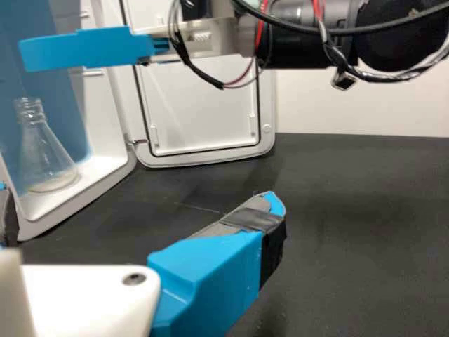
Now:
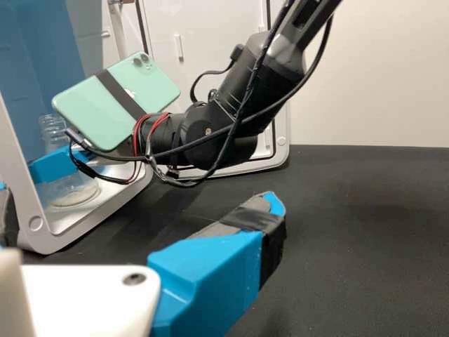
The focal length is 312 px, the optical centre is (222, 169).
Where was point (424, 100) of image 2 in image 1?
[409, 89]
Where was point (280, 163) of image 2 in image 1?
[266, 151]
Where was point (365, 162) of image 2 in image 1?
[349, 150]
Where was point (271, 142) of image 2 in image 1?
[256, 129]
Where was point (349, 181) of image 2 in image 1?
[333, 169]
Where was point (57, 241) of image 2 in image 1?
[34, 228]
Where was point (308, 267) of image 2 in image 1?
[286, 254]
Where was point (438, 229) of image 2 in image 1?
[416, 217]
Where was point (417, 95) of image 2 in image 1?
[403, 84]
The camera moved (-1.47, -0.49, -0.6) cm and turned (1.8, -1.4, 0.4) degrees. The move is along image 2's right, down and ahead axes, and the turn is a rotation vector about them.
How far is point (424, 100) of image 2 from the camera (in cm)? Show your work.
In image 1: (409, 89)
Lens distortion: too large to triangulate
Estimated depth ≈ 61.5 cm
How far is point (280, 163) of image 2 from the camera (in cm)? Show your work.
In image 1: (266, 151)
Lens distortion: small
Without the rotation = (266, 151) rotated by (-1.8, 1.4, -0.4) degrees = (274, 160)
Shift in x = 274 - 280 = -6 px, too small to triangulate
Estimated depth ≈ 59.8 cm
